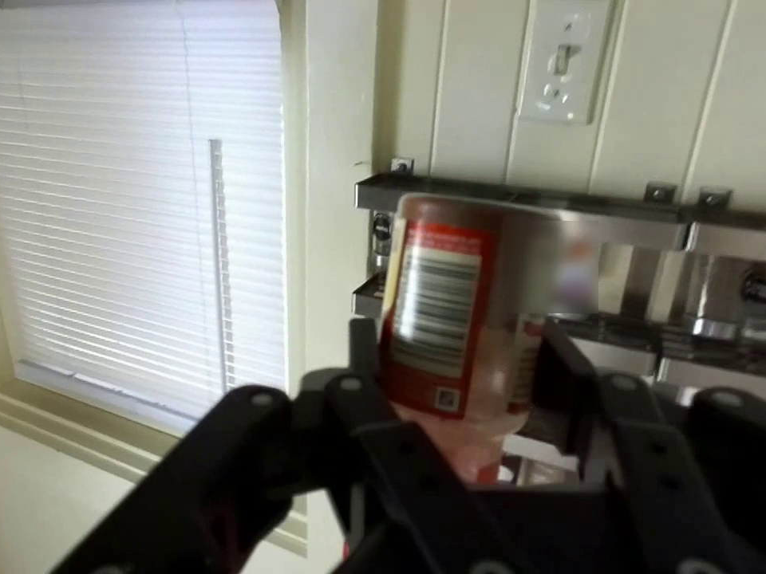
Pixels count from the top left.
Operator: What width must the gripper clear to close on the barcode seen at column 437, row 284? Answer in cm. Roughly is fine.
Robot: Approx. 2 cm
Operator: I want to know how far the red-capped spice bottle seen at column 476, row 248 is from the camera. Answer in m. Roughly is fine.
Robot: Approx. 0.13 m
